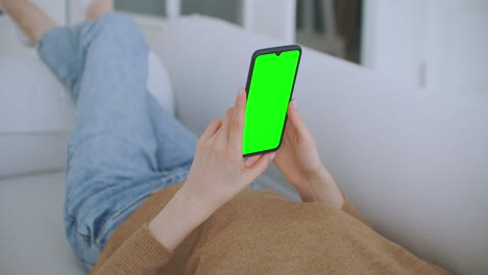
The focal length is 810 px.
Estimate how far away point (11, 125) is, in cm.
164.9
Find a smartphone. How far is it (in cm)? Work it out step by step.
Pixel: (268, 97)
Edges: (254, 154), (282, 46)
Size in the image = √((282 − 254)² + (154 − 46)²) = 112 px
True size ≈ 14.9 cm
Distance from the camera = focal length × true size ÷ size in the image = 810 × 14.9 ÷ 112 = 107.8 cm
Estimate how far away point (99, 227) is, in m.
1.309
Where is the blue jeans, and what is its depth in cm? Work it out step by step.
Pixel: (111, 128)
Edges: (92, 266), (102, 16)
Size in the image = √((102 − 92)² + (266 − 16)²) = 250 px
True size ≈ 45.4 cm
Distance from the camera = focal length × true size ÷ size in the image = 810 × 45.4 ÷ 250 = 147.1 cm
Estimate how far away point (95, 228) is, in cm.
130.1
